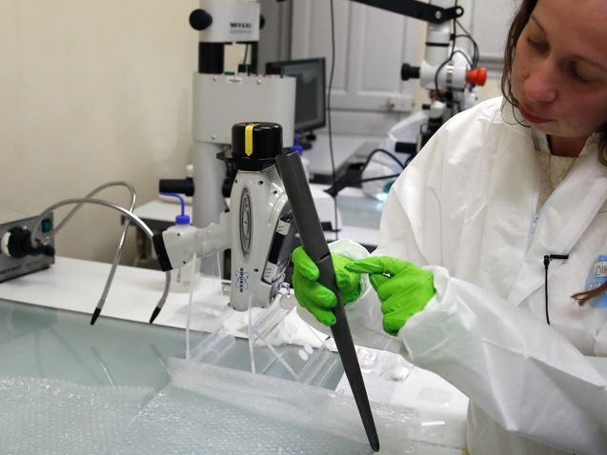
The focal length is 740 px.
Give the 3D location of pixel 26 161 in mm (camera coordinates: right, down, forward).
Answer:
(-702, -168, 1863)

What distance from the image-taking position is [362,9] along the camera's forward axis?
4324 mm

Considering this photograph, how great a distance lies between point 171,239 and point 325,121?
86.3 inches

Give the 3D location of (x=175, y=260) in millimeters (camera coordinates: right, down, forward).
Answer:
(-213, 55, 1229)

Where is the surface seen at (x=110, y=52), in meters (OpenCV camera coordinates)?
(-0.57, -0.52, 2.19)

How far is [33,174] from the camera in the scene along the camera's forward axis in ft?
6.23

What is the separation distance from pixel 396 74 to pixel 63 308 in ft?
10.8

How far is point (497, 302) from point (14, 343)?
84 centimetres

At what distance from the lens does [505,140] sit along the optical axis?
1.03 metres

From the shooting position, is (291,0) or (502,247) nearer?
(502,247)

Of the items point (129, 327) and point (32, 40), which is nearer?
point (129, 327)

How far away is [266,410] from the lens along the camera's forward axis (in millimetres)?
1065

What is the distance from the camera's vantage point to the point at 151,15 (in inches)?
94.6

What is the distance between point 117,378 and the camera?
1166 millimetres

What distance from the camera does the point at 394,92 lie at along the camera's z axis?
174 inches

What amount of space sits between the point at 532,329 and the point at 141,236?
5.35ft

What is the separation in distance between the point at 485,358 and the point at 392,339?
20cm

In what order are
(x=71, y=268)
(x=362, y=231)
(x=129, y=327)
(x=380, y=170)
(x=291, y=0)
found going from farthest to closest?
1. (x=291, y=0)
2. (x=380, y=170)
3. (x=362, y=231)
4. (x=71, y=268)
5. (x=129, y=327)

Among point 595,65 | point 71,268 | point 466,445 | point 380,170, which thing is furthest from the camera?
point 380,170

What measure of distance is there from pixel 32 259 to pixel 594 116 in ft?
3.85

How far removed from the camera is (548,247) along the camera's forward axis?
3.09 feet

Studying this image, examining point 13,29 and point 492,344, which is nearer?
point 492,344

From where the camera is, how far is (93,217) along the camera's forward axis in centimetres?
222
